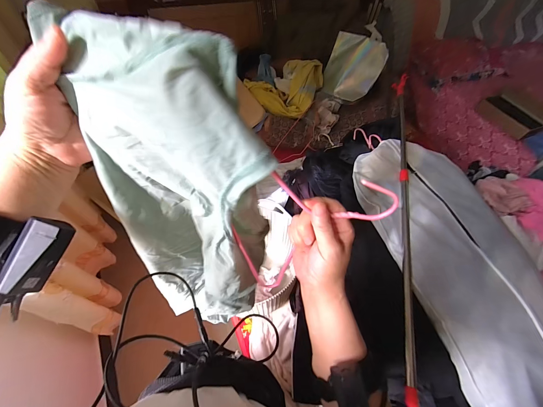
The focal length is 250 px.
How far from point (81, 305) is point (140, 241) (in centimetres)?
71.8

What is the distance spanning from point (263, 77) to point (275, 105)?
0.187 metres

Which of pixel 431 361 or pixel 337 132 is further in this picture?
pixel 337 132

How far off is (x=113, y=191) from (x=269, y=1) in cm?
179.0

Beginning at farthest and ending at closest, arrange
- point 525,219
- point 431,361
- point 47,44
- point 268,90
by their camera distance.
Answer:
point 268,90
point 525,219
point 431,361
point 47,44

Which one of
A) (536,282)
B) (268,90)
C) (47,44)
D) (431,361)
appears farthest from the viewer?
(268,90)

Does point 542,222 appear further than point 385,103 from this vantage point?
No

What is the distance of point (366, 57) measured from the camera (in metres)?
1.296

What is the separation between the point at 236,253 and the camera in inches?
14.08

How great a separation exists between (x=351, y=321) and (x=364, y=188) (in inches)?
21.92

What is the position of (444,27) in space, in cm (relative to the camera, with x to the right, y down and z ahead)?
(128.3, -130.9, 185.9)

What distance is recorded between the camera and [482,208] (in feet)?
2.856

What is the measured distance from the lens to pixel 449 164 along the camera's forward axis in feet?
3.094

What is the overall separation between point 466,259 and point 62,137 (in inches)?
37.44

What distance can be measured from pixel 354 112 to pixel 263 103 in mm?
521

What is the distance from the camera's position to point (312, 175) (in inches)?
38.03

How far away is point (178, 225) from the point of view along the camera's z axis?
0.387m

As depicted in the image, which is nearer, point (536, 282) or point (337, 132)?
point (536, 282)

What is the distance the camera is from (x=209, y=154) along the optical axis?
0.216 m

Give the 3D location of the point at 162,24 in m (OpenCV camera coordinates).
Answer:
(-0.090, -0.148, 0.206)

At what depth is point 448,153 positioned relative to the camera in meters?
1.864

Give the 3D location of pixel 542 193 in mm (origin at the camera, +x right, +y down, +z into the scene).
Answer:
(942, -34, 872)

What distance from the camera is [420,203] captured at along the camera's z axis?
831 millimetres
